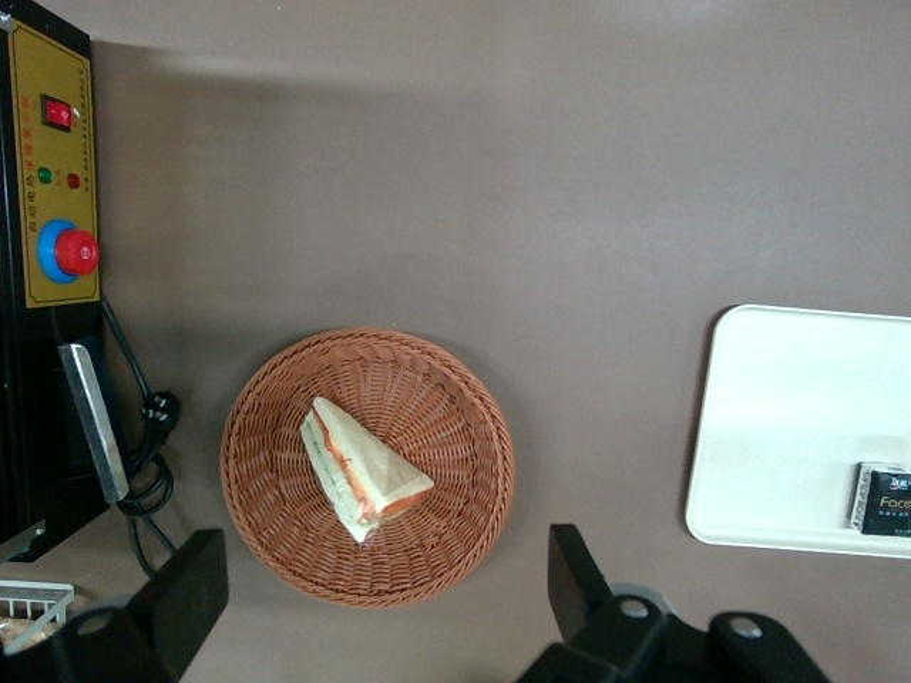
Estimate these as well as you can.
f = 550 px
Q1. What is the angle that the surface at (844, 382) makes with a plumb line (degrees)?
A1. 90

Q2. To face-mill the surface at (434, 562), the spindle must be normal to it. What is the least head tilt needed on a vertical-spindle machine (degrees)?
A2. 52

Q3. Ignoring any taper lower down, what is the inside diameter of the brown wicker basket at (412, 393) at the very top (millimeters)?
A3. 273

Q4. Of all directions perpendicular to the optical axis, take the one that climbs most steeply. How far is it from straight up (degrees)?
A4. 82

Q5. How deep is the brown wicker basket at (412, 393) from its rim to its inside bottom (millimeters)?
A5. 39

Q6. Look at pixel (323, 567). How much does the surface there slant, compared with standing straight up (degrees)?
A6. 41

